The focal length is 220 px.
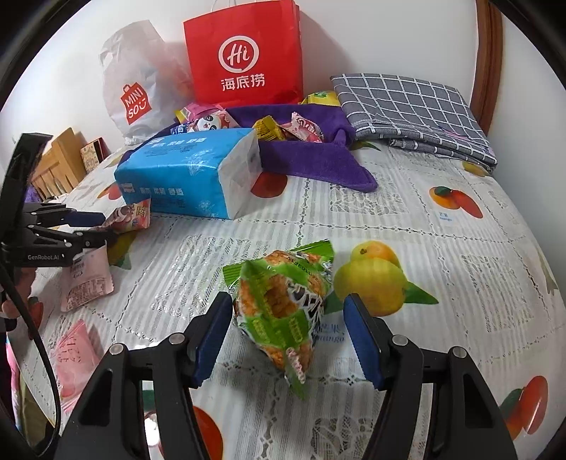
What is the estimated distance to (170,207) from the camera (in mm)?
199

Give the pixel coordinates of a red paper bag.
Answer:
[244,53]

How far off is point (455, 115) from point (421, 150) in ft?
0.67

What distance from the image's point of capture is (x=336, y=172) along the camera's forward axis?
0.707ft

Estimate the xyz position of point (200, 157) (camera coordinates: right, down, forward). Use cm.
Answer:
(-7.3, -6.9, 16.2)

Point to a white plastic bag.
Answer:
[142,85]

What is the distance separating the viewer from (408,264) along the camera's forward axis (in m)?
0.15

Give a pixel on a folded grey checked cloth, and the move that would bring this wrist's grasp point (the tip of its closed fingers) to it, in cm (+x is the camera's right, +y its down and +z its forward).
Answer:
(407, 110), offset (23.4, -29.2, 19.5)

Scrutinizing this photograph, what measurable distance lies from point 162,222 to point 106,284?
8.6cm

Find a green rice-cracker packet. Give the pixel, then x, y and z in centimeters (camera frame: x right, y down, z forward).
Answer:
[283,304], at (-0.2, 2.8, 9.4)

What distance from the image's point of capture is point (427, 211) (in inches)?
7.43

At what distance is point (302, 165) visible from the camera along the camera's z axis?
0.23 metres

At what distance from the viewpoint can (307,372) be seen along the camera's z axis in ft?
0.34

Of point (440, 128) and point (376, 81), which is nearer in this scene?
point (440, 128)

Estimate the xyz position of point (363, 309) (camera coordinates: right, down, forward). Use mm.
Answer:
(35, 32, 93)

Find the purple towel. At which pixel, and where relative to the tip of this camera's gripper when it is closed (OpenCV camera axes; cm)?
(311, 159), offset (2.5, -12.2, 9.0)

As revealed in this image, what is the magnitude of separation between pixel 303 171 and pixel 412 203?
12.2 centimetres

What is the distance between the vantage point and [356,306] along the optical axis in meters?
0.10

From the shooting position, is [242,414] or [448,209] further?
[448,209]

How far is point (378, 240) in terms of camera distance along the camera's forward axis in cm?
16.6

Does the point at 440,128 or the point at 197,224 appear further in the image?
the point at 440,128

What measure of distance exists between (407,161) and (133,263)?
35.4 centimetres
